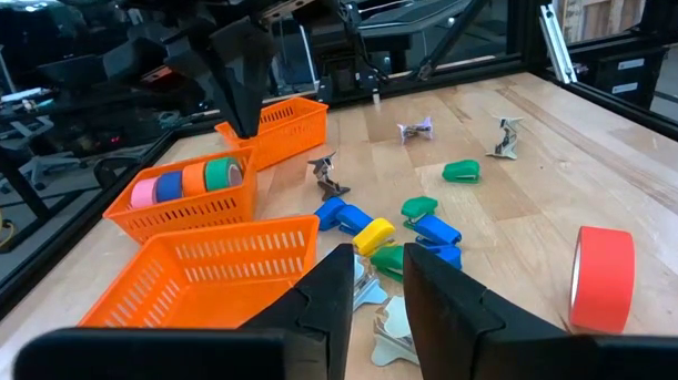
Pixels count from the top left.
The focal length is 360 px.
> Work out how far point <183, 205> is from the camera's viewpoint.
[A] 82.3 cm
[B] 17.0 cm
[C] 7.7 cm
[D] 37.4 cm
D
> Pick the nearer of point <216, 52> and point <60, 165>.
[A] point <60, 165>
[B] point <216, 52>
B
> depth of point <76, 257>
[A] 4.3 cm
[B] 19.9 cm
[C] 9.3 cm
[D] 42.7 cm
D
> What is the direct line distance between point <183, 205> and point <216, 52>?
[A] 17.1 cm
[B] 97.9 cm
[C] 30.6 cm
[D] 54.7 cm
A
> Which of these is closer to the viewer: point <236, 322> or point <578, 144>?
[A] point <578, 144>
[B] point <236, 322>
B
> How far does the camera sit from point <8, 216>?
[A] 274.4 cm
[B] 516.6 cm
A
